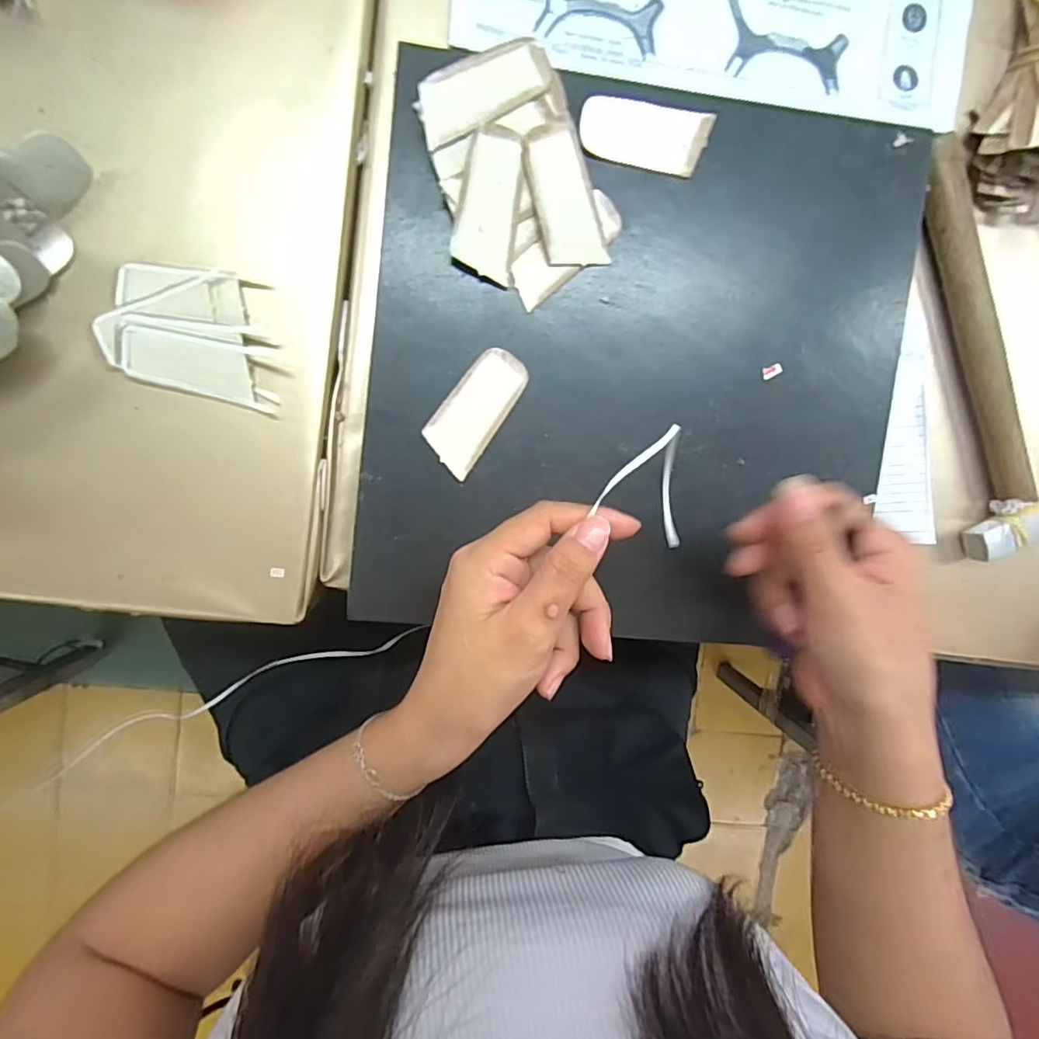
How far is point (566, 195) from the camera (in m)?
0.287
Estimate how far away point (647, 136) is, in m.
0.294
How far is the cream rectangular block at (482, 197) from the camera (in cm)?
28.4
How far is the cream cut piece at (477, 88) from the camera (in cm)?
27.7
